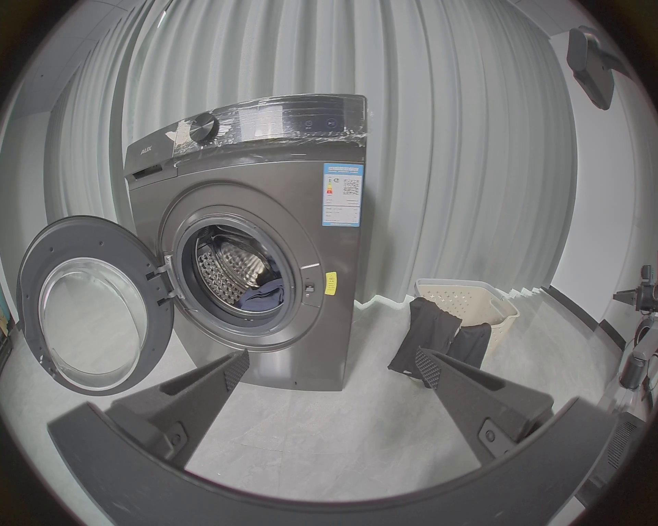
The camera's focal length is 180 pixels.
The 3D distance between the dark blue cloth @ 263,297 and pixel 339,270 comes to 335 mm.
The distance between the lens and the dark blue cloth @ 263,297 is 571 mm.
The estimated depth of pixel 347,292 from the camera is 382 mm.
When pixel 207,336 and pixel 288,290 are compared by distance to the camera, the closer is pixel 288,290.
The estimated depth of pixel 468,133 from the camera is 684 mm.
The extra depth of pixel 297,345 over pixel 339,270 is 94 mm.
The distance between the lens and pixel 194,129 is 233 mm.
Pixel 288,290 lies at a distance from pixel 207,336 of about 342 mm.
